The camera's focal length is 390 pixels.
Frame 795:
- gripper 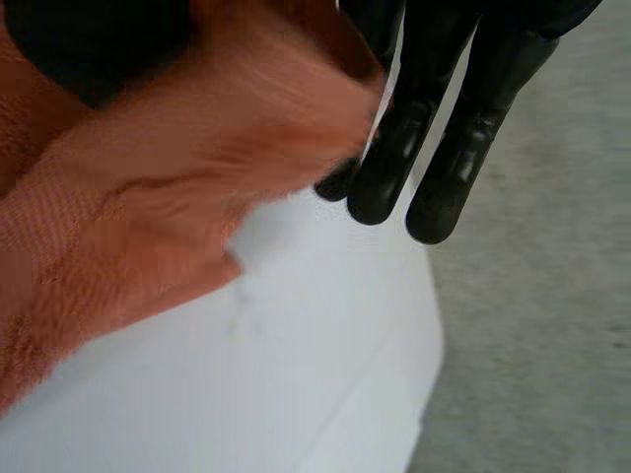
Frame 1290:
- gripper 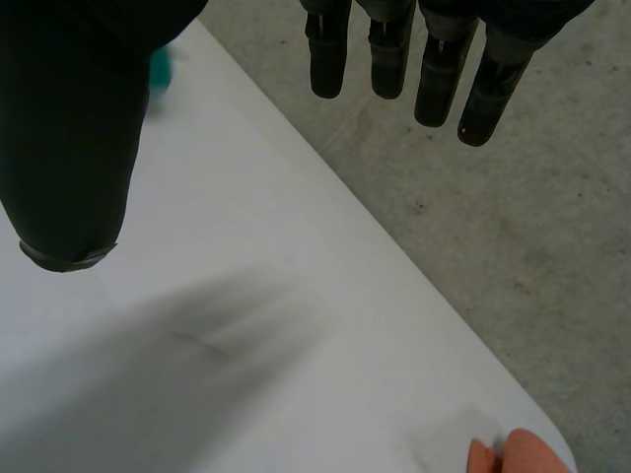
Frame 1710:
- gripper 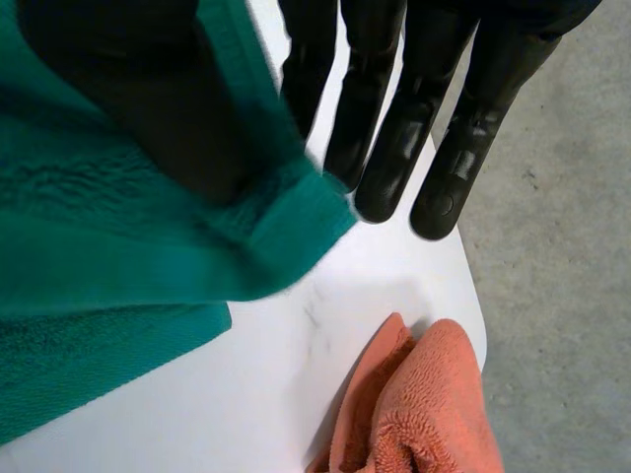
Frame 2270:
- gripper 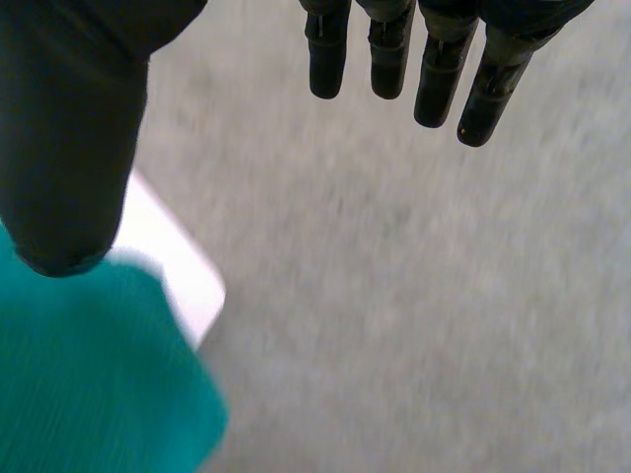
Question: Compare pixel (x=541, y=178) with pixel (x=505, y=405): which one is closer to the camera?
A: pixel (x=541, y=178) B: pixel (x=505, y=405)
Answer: A

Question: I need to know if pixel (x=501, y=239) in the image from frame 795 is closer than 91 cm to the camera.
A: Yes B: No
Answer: A

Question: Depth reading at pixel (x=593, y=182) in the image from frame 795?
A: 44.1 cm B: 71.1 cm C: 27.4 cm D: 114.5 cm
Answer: A

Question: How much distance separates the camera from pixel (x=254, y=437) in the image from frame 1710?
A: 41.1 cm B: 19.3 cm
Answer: B

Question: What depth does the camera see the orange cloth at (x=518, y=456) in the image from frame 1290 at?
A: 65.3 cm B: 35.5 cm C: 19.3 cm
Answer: B

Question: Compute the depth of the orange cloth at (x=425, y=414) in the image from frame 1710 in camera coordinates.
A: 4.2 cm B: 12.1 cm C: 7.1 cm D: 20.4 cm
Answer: D

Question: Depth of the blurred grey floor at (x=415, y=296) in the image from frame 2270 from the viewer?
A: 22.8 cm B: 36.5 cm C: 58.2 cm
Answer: C

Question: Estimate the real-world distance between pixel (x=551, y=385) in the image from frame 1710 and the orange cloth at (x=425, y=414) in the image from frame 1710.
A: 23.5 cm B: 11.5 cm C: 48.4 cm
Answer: C

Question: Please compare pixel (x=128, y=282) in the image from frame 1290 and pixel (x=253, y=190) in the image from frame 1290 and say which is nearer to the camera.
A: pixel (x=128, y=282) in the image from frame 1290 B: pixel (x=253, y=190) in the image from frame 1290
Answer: A

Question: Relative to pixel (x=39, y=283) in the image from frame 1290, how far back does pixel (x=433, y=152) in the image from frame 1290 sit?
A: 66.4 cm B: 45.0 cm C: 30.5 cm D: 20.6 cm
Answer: B

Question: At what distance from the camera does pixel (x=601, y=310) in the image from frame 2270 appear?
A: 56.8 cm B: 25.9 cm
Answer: A

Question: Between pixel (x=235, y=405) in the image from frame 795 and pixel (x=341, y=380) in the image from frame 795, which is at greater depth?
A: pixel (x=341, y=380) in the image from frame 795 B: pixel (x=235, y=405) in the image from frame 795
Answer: A

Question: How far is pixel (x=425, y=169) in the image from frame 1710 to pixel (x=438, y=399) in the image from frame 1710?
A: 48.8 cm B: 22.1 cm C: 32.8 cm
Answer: C

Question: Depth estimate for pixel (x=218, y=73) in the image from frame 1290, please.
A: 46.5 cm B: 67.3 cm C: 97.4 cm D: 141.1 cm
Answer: B

